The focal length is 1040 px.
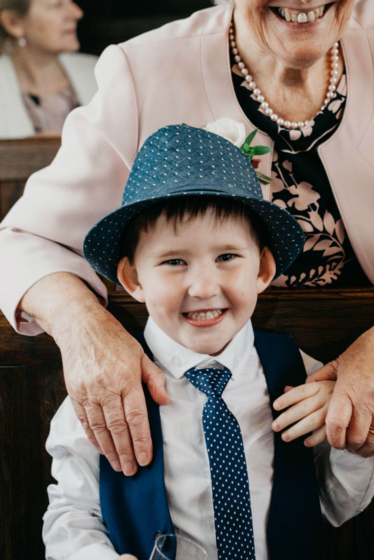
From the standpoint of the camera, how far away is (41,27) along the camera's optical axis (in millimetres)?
3428

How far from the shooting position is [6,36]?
3.46 metres

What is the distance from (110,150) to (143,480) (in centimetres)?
51

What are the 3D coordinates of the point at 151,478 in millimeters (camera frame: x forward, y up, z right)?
(1363, -250, -44)

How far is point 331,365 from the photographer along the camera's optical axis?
4.61 ft

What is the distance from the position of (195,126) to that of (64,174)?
215 millimetres

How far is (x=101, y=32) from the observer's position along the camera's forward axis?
4.88m

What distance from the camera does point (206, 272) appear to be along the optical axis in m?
1.28

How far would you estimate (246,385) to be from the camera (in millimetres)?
1401

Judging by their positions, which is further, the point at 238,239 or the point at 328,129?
the point at 328,129

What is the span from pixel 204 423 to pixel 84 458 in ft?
0.59

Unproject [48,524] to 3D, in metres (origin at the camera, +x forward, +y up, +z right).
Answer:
(1.42, -0.32, -0.18)

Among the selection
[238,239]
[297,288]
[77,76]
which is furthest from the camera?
[77,76]

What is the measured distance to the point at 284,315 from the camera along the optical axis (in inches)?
59.9

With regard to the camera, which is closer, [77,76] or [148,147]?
[148,147]

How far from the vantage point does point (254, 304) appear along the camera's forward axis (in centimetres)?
133

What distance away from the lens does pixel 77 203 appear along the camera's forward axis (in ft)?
5.17

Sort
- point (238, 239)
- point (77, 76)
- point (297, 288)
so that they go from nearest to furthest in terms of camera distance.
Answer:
point (238, 239)
point (297, 288)
point (77, 76)

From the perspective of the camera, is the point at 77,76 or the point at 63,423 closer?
the point at 63,423

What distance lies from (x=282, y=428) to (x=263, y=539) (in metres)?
0.15

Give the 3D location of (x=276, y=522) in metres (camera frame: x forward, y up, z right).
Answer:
(1.38, -0.31, 0.12)

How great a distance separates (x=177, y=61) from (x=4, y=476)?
0.68 meters

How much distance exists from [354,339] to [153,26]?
3.30 meters
